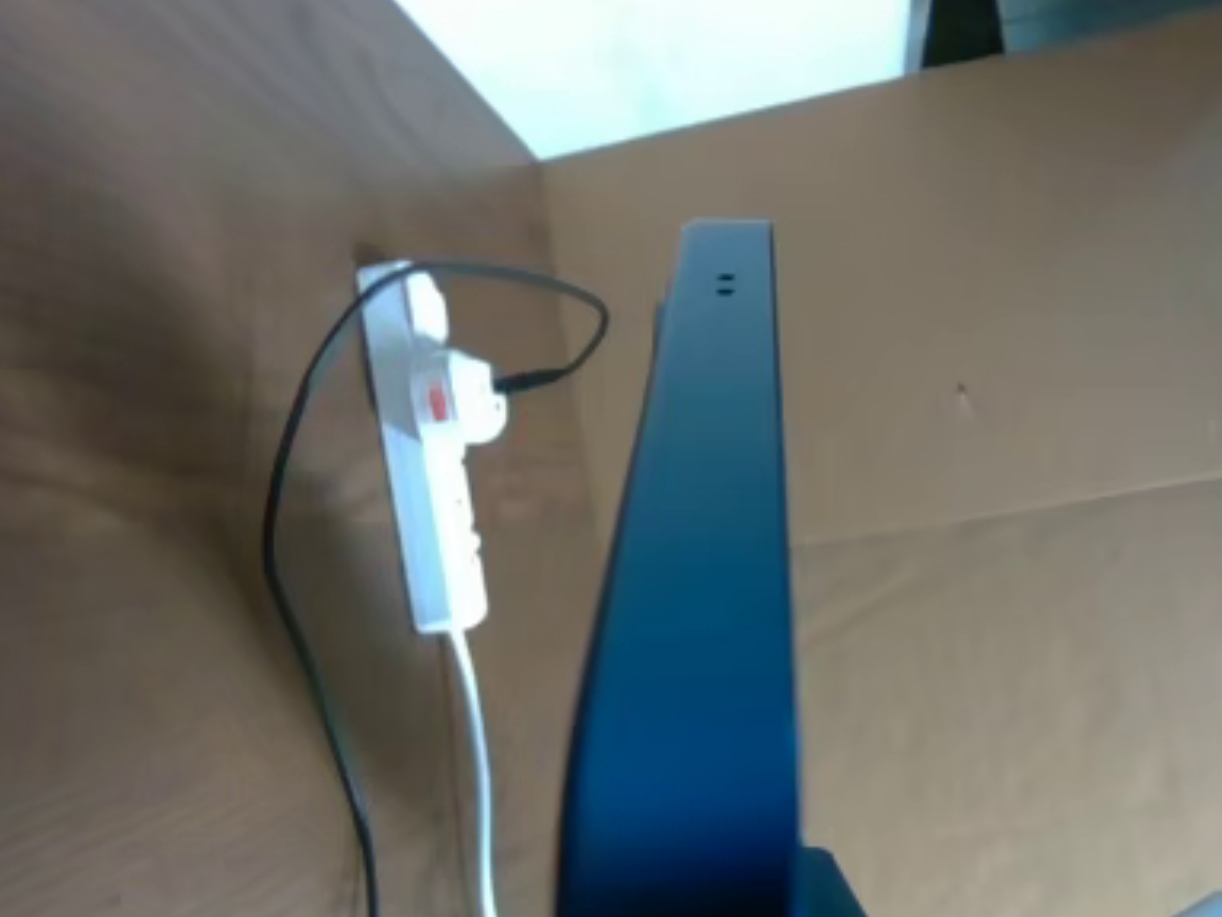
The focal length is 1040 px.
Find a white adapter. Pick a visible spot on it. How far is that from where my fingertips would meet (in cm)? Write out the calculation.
Where the fingertips would meet: pixel (730, 902), depth ≈ 9.5 cm
White adapter: pixel (431, 380), depth ≈ 54.6 cm
Forward = object depth - fingertip depth = 54.6 - 9.5 = 45.1 cm
Right of the fingertips ≈ -16.3 cm
Down from the fingertips ≈ -11.6 cm
Total distance = √(forward² + right² + down²) = √(45.1² + (-16.3)² + (-11.6)²) = 49.3 cm
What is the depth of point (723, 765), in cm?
6.3
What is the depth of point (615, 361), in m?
0.989
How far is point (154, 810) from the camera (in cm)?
35.2
